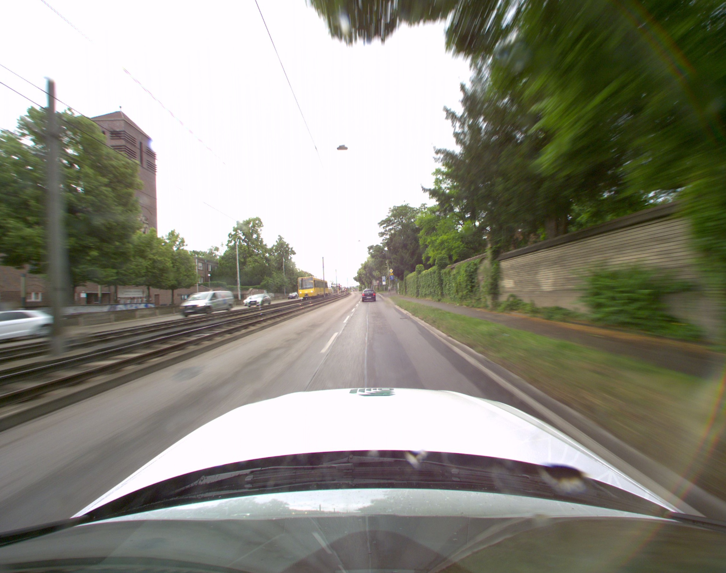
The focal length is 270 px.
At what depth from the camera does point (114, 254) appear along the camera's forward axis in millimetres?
22074

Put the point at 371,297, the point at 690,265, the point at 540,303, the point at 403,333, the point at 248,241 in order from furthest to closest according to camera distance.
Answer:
the point at 248,241 > the point at 371,297 > the point at 540,303 > the point at 403,333 > the point at 690,265

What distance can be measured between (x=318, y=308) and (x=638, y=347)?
65.3 ft

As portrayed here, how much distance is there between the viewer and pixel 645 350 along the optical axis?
16.3 feet

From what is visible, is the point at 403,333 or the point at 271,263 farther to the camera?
the point at 271,263

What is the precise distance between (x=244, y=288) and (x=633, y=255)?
6044 centimetres

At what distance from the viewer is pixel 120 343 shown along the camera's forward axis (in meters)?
8.26

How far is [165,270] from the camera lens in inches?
1436

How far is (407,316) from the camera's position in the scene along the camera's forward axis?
13939mm

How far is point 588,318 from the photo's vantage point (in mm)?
7668

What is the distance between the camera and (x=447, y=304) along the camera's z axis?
18602 millimetres

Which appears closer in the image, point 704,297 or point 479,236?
point 704,297

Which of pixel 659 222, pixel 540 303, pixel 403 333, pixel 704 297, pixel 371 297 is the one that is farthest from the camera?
pixel 371 297

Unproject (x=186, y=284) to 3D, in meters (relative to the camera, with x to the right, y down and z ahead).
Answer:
(-26.99, 0.01, 40.45)

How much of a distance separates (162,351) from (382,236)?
4852 cm

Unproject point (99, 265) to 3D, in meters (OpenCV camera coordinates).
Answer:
(-22.99, -1.63, 23.26)

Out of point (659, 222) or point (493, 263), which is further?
point (493, 263)

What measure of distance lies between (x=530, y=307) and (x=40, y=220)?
3409 cm

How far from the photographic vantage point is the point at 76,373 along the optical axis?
19.0 feet

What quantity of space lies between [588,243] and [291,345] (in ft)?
29.4

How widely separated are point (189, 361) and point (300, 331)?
4365 mm

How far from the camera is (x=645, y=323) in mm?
5870

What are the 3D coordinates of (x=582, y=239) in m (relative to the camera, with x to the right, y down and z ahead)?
(6.25, -1.30, 7.92)
